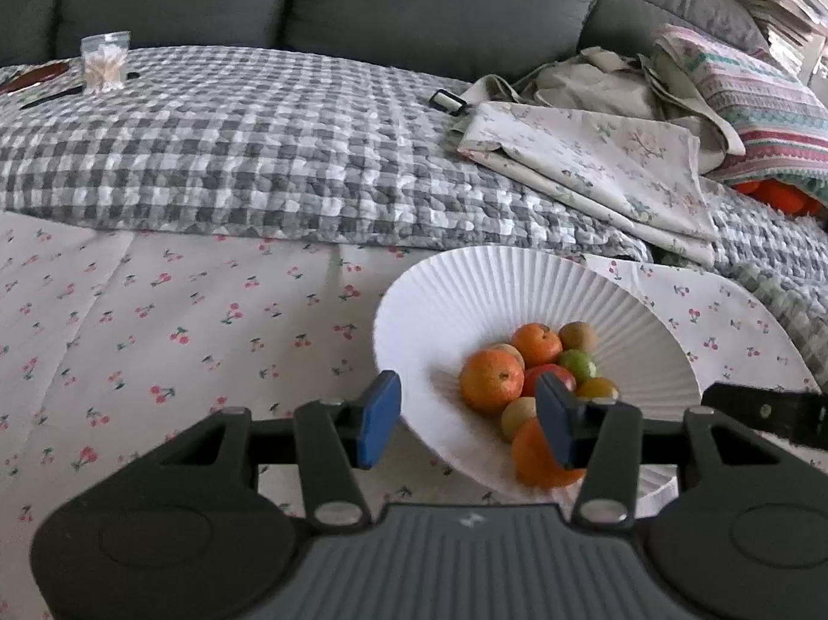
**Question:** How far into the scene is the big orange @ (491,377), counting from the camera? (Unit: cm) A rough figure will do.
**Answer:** 24 cm

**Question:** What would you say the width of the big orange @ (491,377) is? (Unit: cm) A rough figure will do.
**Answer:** 4 cm

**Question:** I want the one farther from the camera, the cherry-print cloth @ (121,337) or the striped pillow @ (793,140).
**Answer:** the striped pillow

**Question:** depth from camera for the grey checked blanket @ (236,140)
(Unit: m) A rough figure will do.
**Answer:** 0.35 m

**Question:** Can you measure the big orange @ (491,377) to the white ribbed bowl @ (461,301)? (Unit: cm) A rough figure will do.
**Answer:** 8 cm

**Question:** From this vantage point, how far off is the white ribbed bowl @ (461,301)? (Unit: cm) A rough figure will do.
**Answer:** 31 cm

